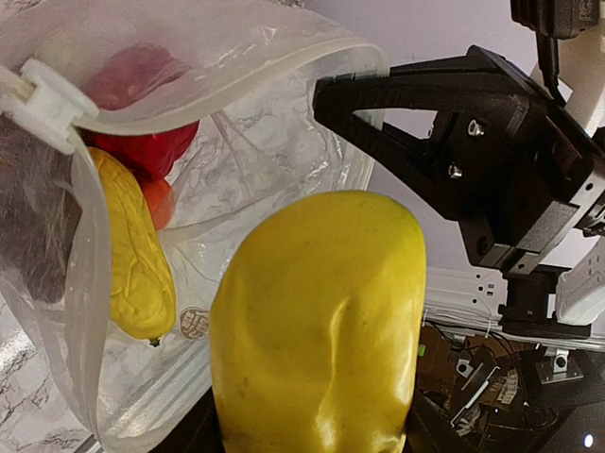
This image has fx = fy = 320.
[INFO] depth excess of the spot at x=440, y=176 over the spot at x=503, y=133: 1.3in.
